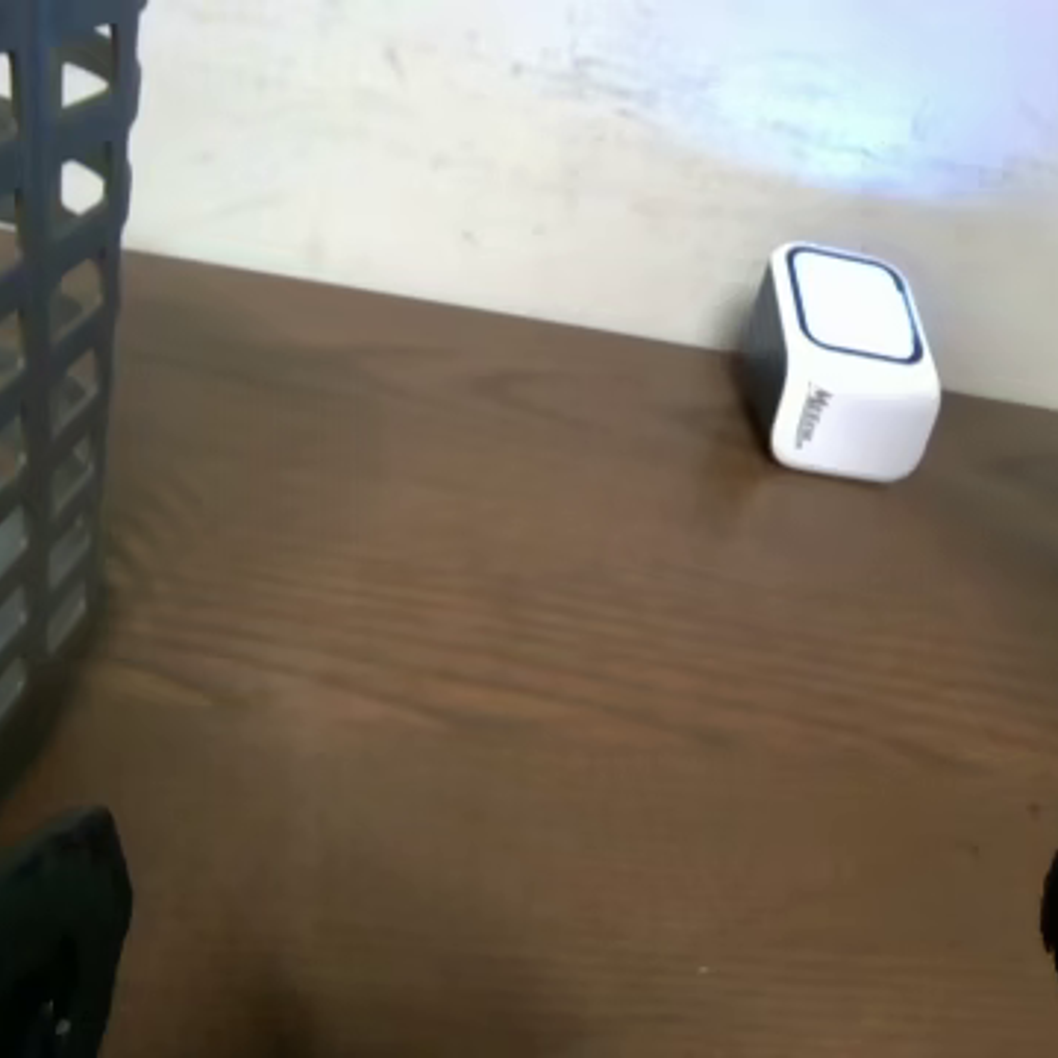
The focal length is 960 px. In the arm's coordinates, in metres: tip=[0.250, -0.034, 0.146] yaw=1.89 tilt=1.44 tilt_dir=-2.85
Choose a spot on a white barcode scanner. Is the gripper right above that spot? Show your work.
White barcode scanner: pixel (836, 354)
Where the gripper would land: below the picture
Offset right in the picture ≈ 0.152 m
Offset up in the picture ≈ 0.400 m
Picture right, in the arm's axes = (cos(yaw), sin(yaw)) = (cos(1.89), sin(1.89)) = (-0.314, 0.949)
Picture up, in the arm's axes = (-sin(yaw), cos(yaw)) = (-0.949, -0.314)
Move = offset right × picture right + offset up × picture up = 0.152 × (-0.314, 0.949) + 0.400 × (-0.949, -0.314) = (-0.427, 0.019) m
Goal = tip + move = (0.250, -0.034) + (-0.427, 0.019) = (-0.177, -0.015) m
Distance to move = √((-0.427)² + 0.019²) = 0.427 m
Lined up (within 0.02 m)? 0.427 ≥ 0.02, so no
